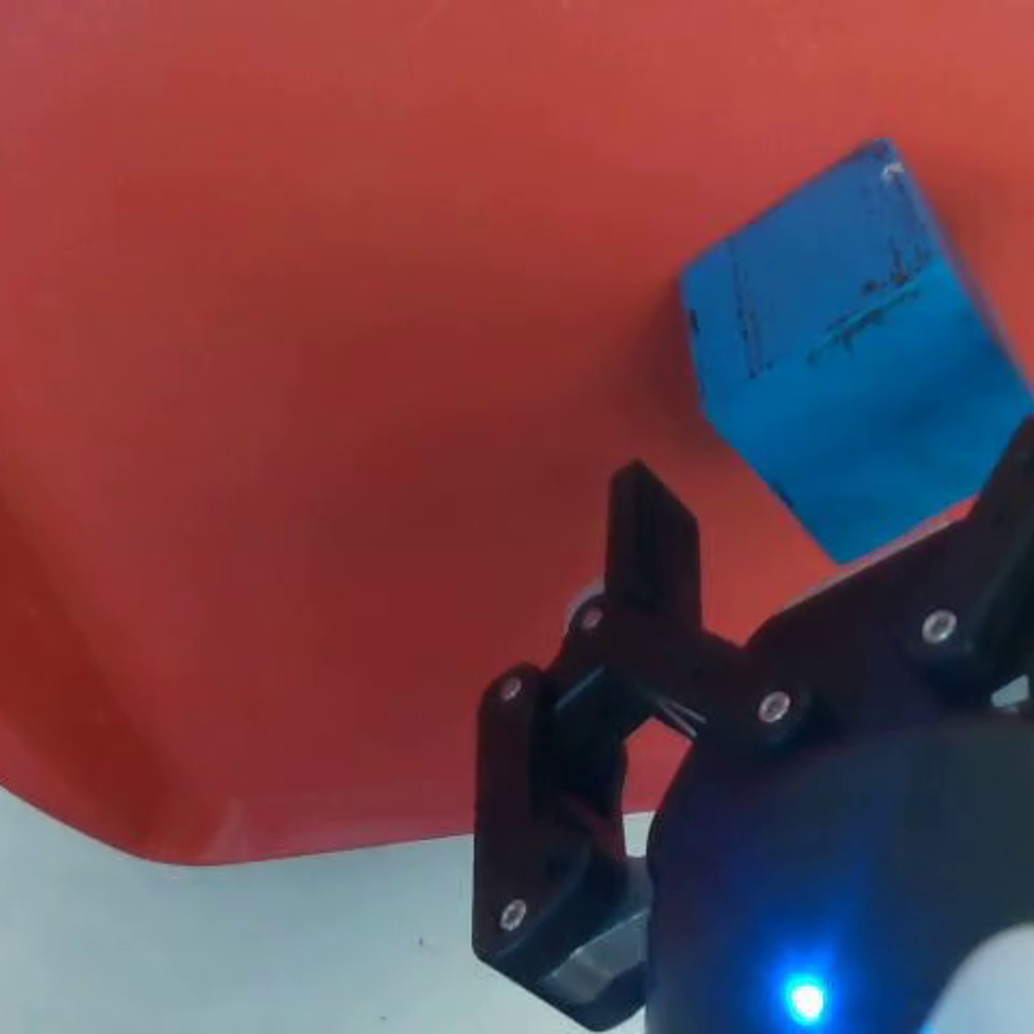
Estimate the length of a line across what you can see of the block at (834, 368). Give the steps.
True span ≈ 4.8 cm
Endpoints: (720, 435), (970, 290)
Apparent span = √((970 − 720)² + (435 − 290)²) = 289 px
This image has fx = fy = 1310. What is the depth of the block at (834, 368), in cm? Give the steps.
Distance from the camera = focal length × true span ÷ apparent span = 1310 × 4.8 ÷ 289 = 21.8 cm
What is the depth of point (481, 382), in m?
0.28
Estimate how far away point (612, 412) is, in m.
0.29
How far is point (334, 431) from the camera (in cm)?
28.4
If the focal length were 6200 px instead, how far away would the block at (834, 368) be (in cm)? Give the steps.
Distance from the camera = focal length × true span ÷ apparent span = 6200 × 4.8 ÷ 289 = 103.0 cm
